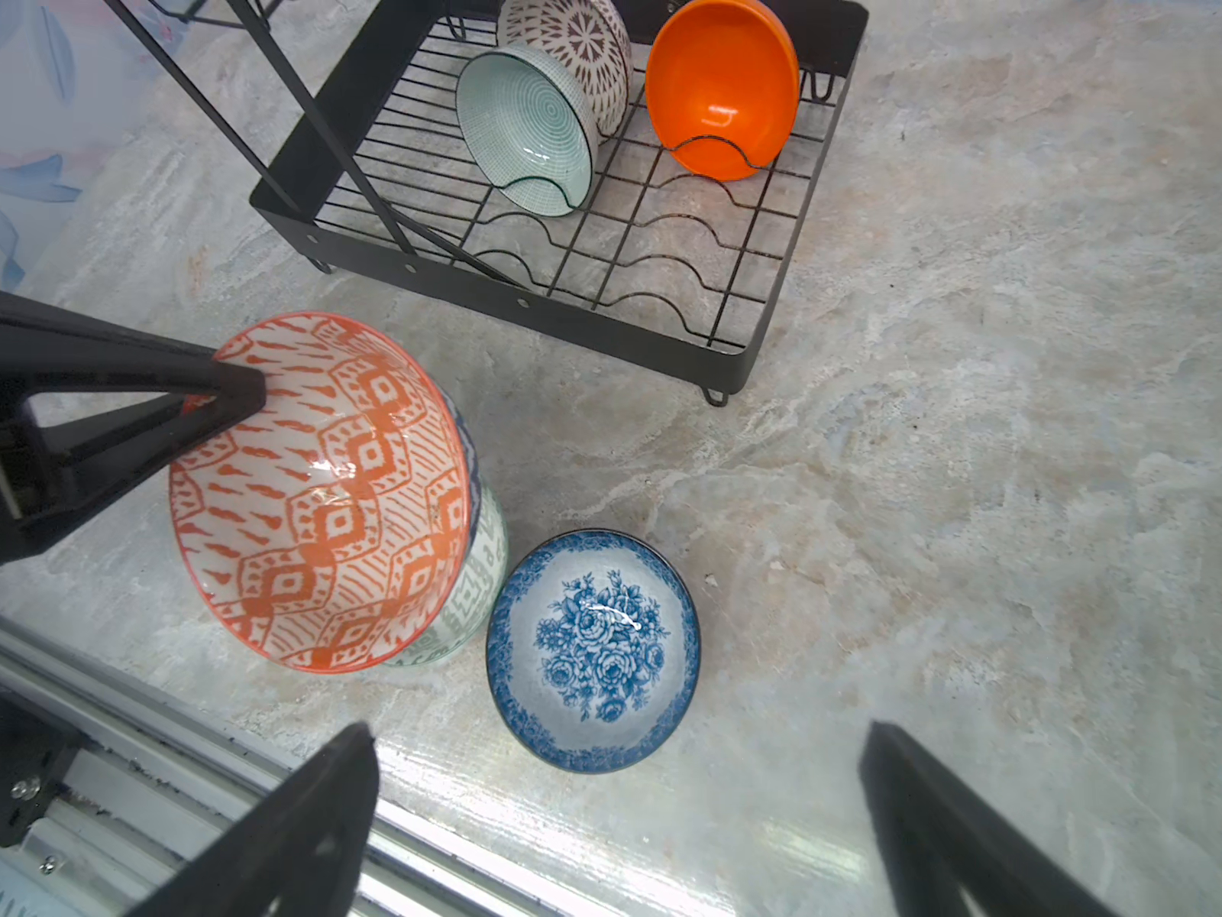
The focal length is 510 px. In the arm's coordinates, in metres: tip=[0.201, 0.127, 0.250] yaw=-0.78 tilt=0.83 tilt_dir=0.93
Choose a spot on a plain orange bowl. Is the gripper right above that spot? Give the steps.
Plain orange bowl: pixel (723, 55)
Spot straight below the gripper: (671, 692)
Error right in the picture ≈ 0.056 m
Error up in the picture ≈ 0.386 m
Picture right, in the arm's axes = (cos(yaw), sin(yaw)) = (cos(-0.78), sin(-0.78)) = (0.711, -0.703)
Picture up, in the arm's axes = (-sin(yaw), cos(yaw)) = (0.703, 0.711)
Move = error right · picture right + error up · picture up = 0.056 · (0.711, -0.703) + 0.386 · (0.703, 0.711) = (0.311, 0.235) m
Goal = tip + move = (0.201, 0.127) + (0.311, 0.235) = (0.512, 0.362) m
Length of the move = √(0.311² + 0.235²) = 0.390 m
Lined up (within 0.02 m)? 0.390 ≥ 0.02, so no
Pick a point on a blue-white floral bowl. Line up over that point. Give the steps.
Blue-white floral bowl: pixel (591, 632)
Spot straight below the gripper: (671, 692)
Error right in the picture ≈ -0.051 m
Error up in the picture ≈ 0.031 m
Picture right, in the arm's axes = (cos(yaw), sin(yaw)) = (cos(-0.78), sin(-0.78)) = (0.711, -0.703)
Picture up, in the arm's axes = (-sin(yaw), cos(yaw)) = (0.703, 0.711)
Move = error right · picture right + error up · picture up = -0.051 · (0.711, -0.703) + 0.031 · (0.703, 0.711) = (-0.014, 0.058) m
Goal = tip + move = (0.201, 0.127) + (-0.014, 0.058) = (0.187, 0.185) m
Length of the move = √((-0.014)² + 0.058²) = 0.060 m
Lined up before moving (within 0.02 m)? 0.060 ≥ 0.02, so no
